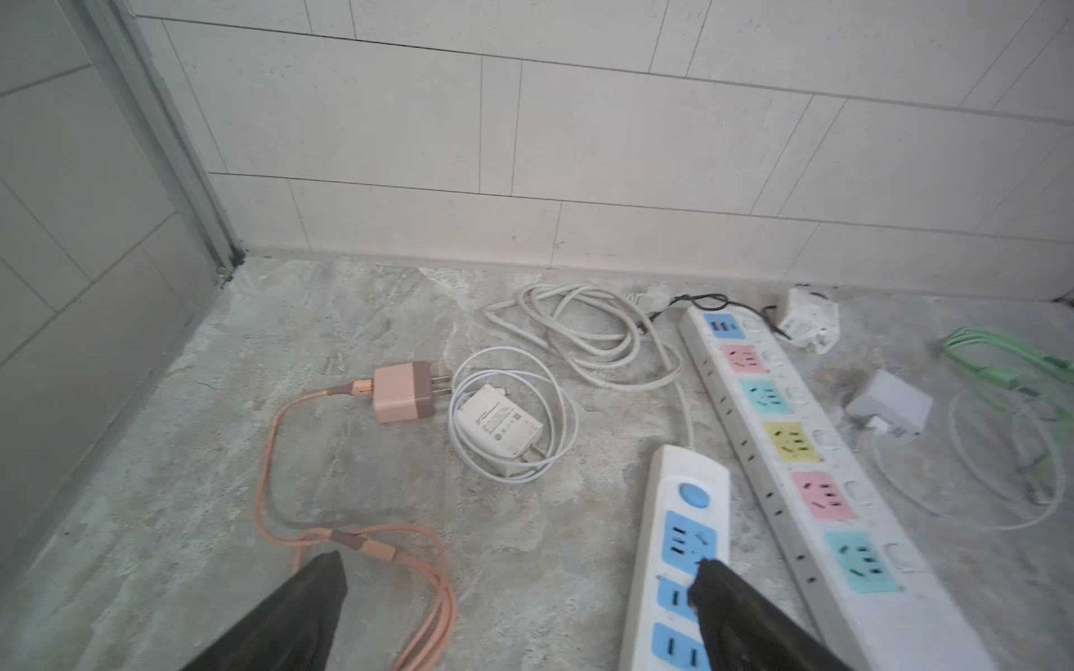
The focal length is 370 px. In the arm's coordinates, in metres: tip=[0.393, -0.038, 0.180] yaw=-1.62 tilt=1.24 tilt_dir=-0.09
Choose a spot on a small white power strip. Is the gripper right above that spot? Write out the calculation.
Small white power strip: at (688, 495)
Spot straight below the gripper: below the picture
Offset right in the picture ≈ 0.140 m
Offset up in the picture ≈ 0.090 m
Picture right, in the arm's axes = (cos(yaw), sin(yaw)) = (cos(-1.62), sin(-1.62)) = (-0.049, -0.999)
Picture up, in the arm's axes = (-sin(yaw), cos(yaw)) = (0.999, -0.049)
Move = offset right * picture right + offset up * picture up = 0.140 * (-0.049, -0.999) + 0.090 * (0.999, -0.049) = (0.083, -0.144) m
Goal = tip + move = (0.393, -0.038) + (0.083, -0.144) = (0.476, -0.182) m
Distance to move = sqrt(0.083^2 + (-0.144)^2) = 0.166 m
Lined up (within 0.02 m)? 0.166 >= 0.02, so no
